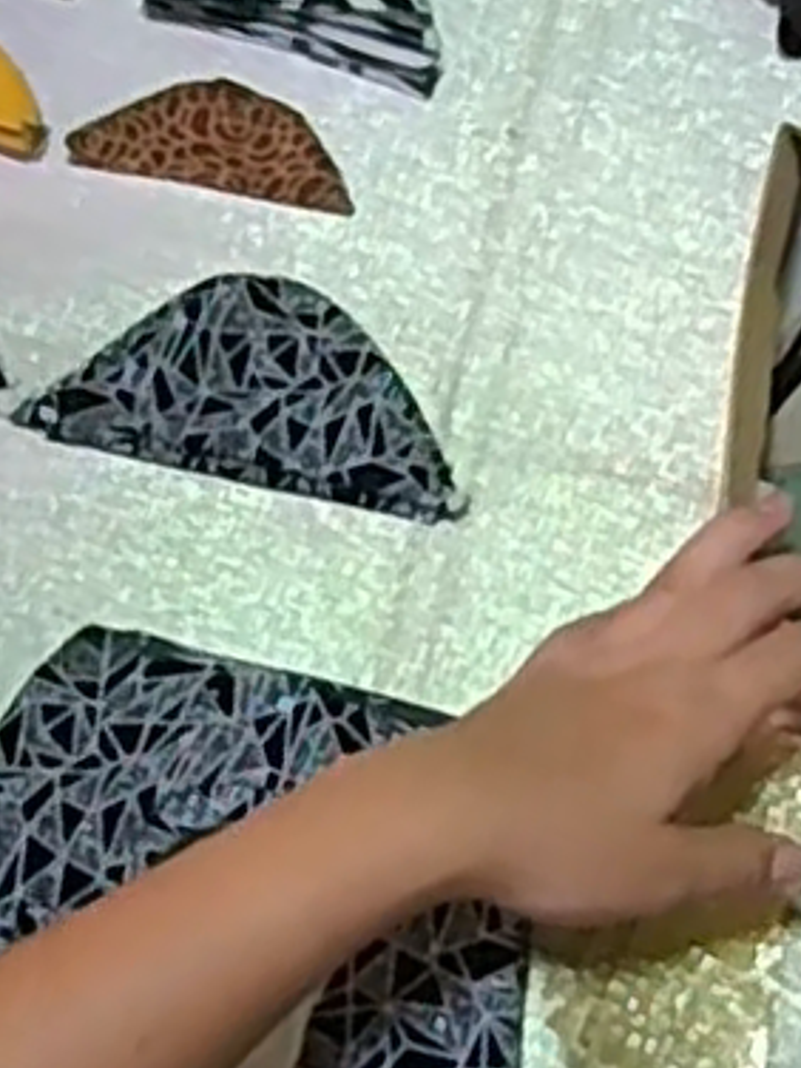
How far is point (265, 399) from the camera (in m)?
0.60
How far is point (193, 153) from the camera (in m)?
0.65
